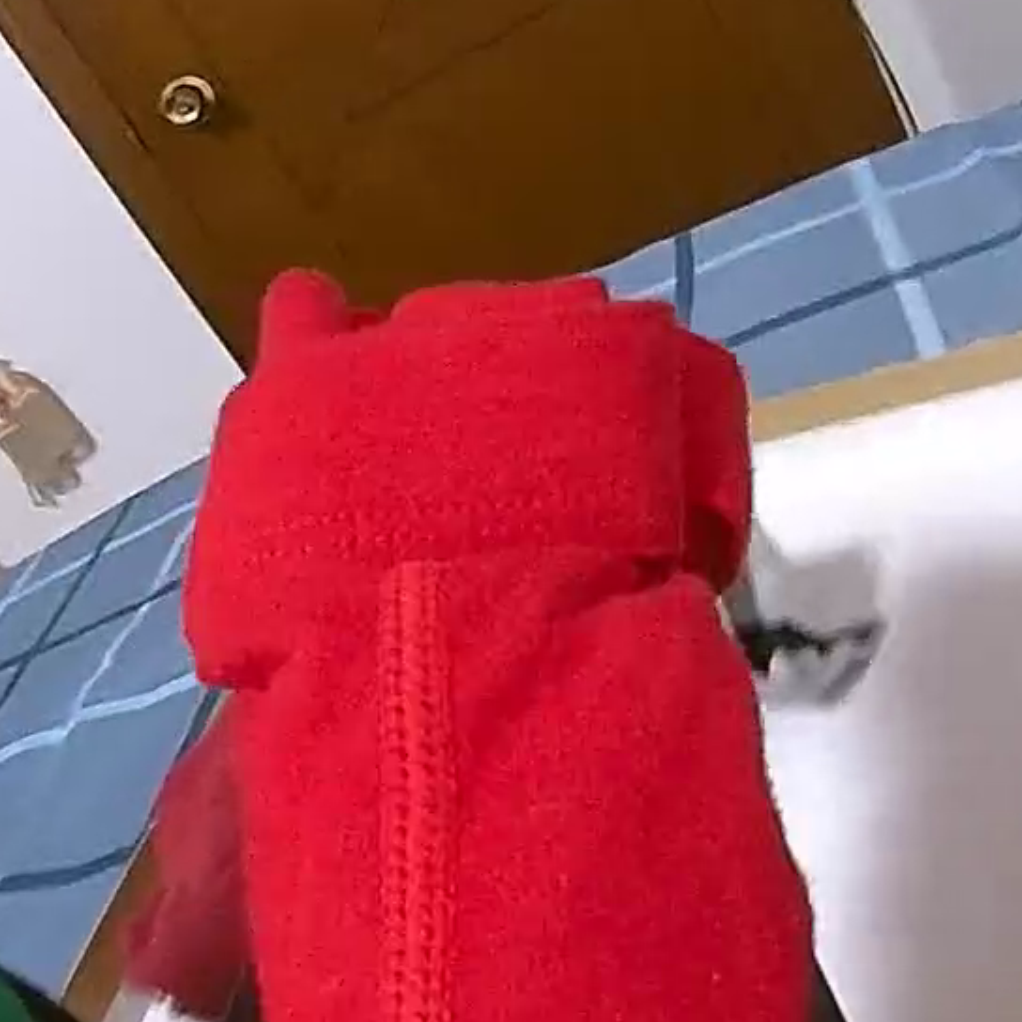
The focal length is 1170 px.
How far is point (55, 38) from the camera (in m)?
1.26
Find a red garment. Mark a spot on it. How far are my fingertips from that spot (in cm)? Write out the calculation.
Where the fingertips would meet: at (539, 988), depth ≈ 12.9 cm
Red garment: at (513, 857), depth ≈ 8.8 cm
Ahead = object depth − fingertip depth = 8.8 − 12.9 = -4.1 cm
Right of the fingertips ≈ -0.2 cm
Down from the fingertips ≈ -2.2 cm
Total distance = √(ahead² + right² + down²) = √((-4.1)² + (-0.2)² + (-2.2)²) = 4.7 cm
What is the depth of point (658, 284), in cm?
57.9
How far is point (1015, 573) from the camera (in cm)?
28.8
